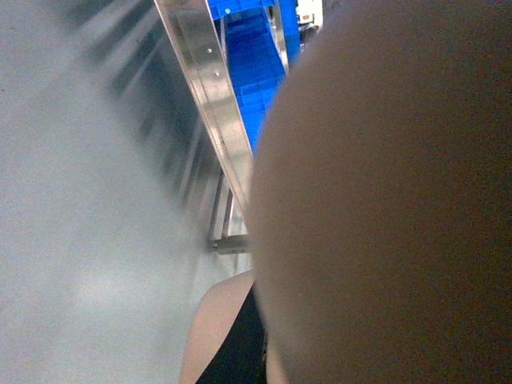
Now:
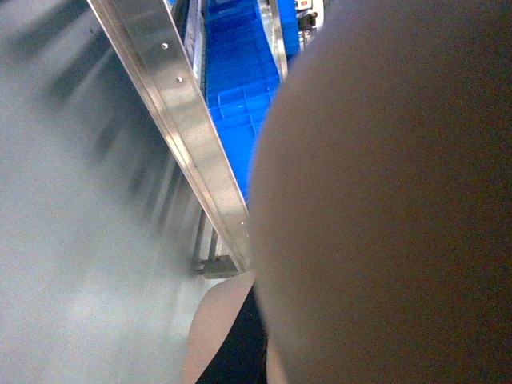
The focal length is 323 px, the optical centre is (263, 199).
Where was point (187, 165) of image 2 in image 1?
[216, 141]
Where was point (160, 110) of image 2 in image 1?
[203, 96]
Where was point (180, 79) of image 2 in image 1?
[217, 74]
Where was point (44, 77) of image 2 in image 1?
[108, 75]
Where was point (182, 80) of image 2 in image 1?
[219, 75]
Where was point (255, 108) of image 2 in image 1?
[268, 98]
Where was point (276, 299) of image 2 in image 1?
on the gripper
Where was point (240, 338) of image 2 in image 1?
on the gripper
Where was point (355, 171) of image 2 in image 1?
on the gripper
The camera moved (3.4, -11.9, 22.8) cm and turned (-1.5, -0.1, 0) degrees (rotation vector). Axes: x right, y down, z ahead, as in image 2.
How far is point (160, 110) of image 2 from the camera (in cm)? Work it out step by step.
Same point in image 1: (203, 96)
Lens distortion: small
Without the rotation = (203, 96) rotated by (1.5, 0.1, 0) degrees = (203, 87)
Disparity in x = 203 - 160 = 43 px
Pixels from centre = 203 - 263 = -60 px
Depth = (focal length · move right - pixels from centre · move ahead) / disparity = (323 · 3.4 - (-60) · 22.8) / 43 = (1098.2 - (-1368)) / 43 = 2466.2 / 43 = 57.4 cm
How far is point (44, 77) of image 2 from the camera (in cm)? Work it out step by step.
Same point in image 1: (108, 75)
Lens distortion: small
Without the rotation = (108, 75) rotated by (1.5, 0.1, 0) degrees = (107, 65)
Disparity in x = 107 - 44 = 63 px
Pixels from centre = 107 - 263 = -156 px
Depth = (focal length · move right - pixels from centre · move ahead) / disparity = (323 · 3.4 - (-156) · 22.8) / 63 = (1098.2 - (-3556.8)) / 63 = 4655 / 63 = 73.9 cm
